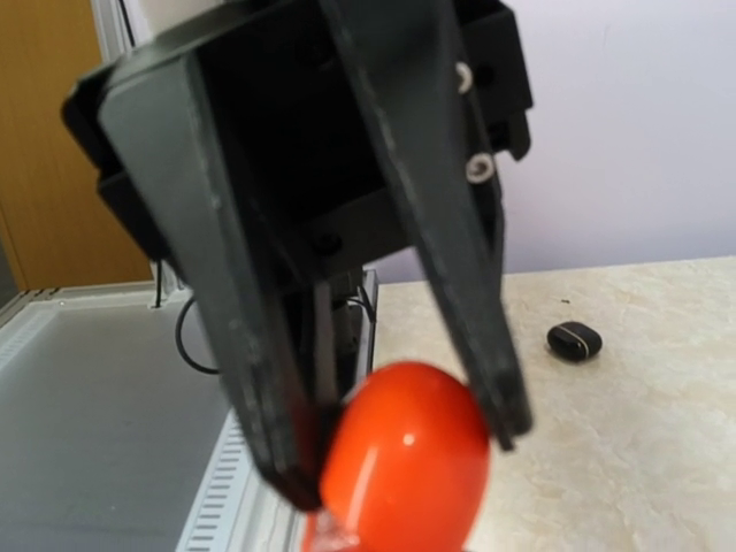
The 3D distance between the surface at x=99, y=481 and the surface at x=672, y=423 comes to 495mm.
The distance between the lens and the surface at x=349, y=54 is 91mm.
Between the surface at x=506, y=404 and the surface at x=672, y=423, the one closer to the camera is the surface at x=506, y=404.
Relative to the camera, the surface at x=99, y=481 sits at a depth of 471mm.
